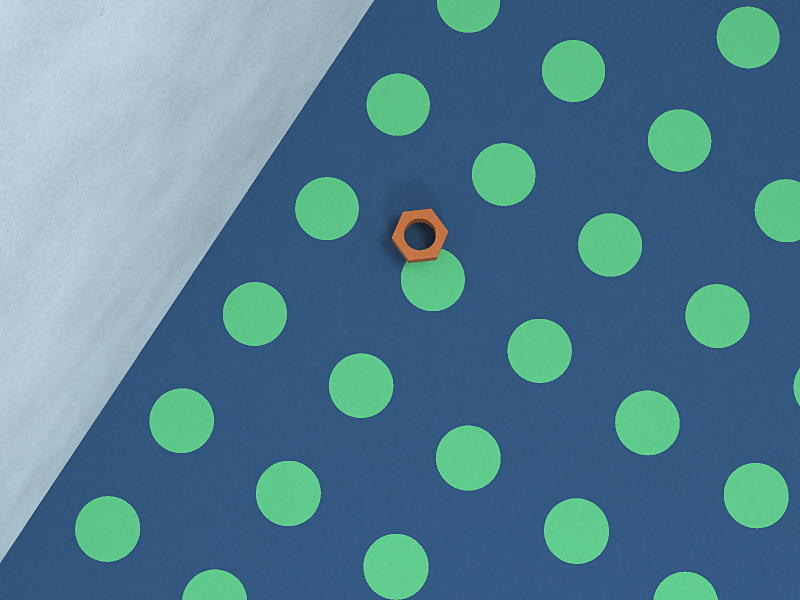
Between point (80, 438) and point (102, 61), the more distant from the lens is point (80, 438).
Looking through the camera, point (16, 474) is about 13.5 inches away.
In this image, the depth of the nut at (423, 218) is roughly 15.3 inches.
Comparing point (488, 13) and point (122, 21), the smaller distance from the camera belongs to point (122, 21).
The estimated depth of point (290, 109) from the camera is 15.1 inches.
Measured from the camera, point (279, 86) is 14.0 inches away.
